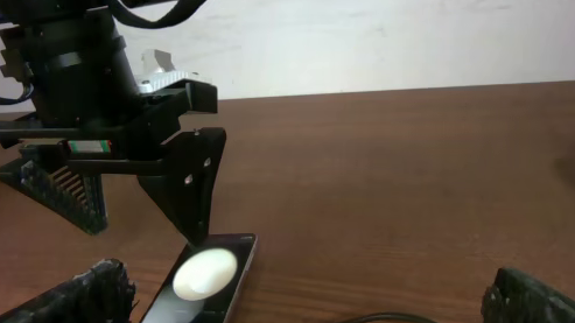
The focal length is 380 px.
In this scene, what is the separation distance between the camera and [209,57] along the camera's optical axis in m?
0.665

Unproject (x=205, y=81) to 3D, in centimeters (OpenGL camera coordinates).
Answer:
(-14.6, 14.6, -68.8)

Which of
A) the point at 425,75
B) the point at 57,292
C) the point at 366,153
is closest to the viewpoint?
the point at 57,292

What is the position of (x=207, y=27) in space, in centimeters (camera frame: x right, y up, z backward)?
(-13.4, 22.6, -63.5)

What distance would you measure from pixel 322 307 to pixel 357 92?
0.409m

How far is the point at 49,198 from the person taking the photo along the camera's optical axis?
0.871ft

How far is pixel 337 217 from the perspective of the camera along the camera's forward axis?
1.214 feet

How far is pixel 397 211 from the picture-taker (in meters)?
0.359

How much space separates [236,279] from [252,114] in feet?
1.149

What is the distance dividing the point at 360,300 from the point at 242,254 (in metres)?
0.115

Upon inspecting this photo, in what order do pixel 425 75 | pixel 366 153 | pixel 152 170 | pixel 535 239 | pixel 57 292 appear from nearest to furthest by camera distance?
1. pixel 57 292
2. pixel 152 170
3. pixel 535 239
4. pixel 366 153
5. pixel 425 75

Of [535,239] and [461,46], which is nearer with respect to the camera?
[535,239]

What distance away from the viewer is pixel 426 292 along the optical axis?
280mm

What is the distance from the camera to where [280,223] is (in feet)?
1.249

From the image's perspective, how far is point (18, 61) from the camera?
7.96 inches

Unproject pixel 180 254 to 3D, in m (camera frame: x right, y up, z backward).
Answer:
(-0.099, -0.087, -0.365)

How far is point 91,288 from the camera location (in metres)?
0.083

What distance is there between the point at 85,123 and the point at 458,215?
0.303 meters

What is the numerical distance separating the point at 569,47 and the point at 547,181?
26.9 cm

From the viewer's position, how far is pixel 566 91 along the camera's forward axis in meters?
0.490

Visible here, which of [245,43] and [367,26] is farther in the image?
[245,43]

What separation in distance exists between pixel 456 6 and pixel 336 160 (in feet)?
0.935
